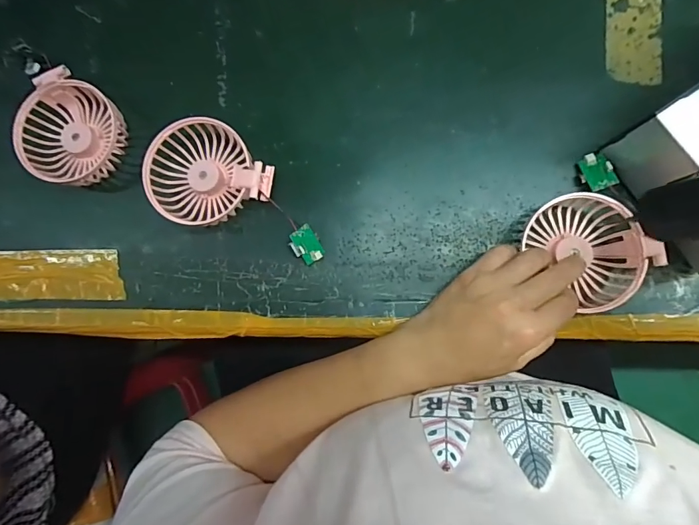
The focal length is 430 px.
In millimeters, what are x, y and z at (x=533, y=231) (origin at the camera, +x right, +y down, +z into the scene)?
(152, -27, 354)

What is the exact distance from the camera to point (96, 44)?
15.56 inches

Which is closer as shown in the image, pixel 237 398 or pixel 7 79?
pixel 237 398

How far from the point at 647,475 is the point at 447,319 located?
0.463 ft

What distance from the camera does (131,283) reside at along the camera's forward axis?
0.38 meters

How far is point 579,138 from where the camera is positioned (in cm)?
36.1

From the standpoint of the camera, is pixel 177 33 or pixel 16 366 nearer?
pixel 177 33

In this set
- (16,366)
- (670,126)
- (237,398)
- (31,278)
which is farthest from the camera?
(16,366)

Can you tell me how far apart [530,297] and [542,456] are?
9.8 cm

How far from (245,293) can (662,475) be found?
30.4 centimetres

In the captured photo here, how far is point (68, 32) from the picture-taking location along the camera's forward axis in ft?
1.28

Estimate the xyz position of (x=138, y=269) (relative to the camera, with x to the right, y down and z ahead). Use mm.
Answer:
(-188, 6, 378)

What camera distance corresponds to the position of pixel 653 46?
356 millimetres

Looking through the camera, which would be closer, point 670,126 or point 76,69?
point 670,126

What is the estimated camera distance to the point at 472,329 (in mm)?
305

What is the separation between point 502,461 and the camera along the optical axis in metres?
0.25

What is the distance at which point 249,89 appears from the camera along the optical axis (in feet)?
1.26

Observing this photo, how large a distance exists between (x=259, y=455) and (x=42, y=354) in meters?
0.37

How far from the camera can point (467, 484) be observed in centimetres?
24.0

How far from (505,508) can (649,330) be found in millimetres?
210

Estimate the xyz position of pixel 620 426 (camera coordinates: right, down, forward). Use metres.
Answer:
(0.164, 0.098, 0.263)

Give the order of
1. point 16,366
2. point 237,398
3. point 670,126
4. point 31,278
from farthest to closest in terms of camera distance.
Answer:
1. point 16,366
2. point 31,278
3. point 237,398
4. point 670,126

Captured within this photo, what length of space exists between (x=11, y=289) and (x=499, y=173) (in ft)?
1.46
